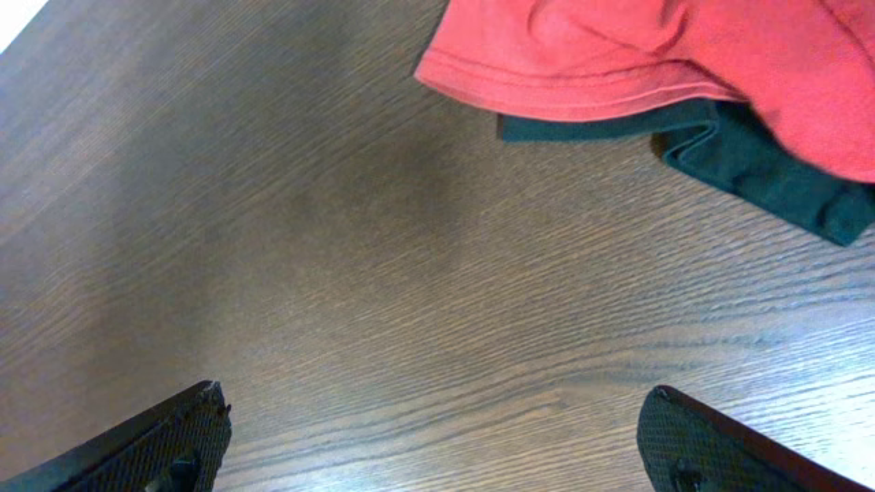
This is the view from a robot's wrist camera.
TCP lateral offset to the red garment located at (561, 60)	Right: 6.0 centimeters
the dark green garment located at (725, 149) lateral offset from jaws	Right: 12.4 centimeters
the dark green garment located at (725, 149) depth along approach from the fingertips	11.7 centimeters
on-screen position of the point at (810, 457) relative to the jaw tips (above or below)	Below
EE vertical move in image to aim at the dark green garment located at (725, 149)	Up
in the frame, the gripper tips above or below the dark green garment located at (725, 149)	Below
